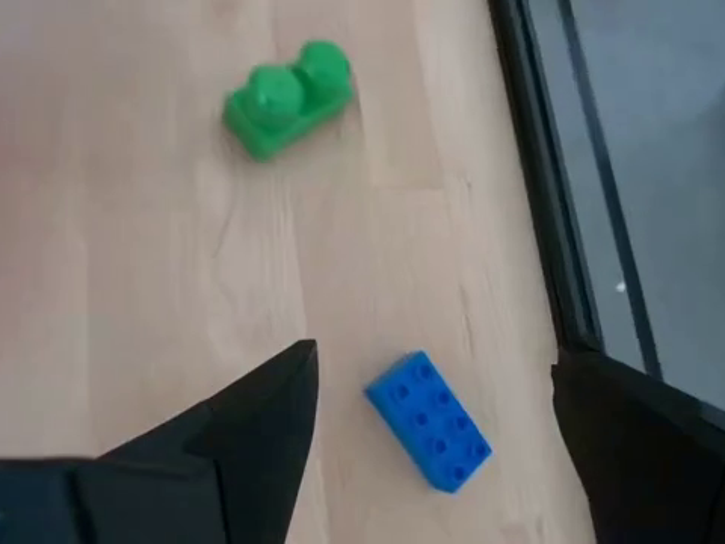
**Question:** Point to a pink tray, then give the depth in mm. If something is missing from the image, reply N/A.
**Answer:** N/A

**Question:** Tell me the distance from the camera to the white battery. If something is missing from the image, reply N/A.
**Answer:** N/A

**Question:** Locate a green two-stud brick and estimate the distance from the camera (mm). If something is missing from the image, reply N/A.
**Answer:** (x=286, y=100), 224 millimeters

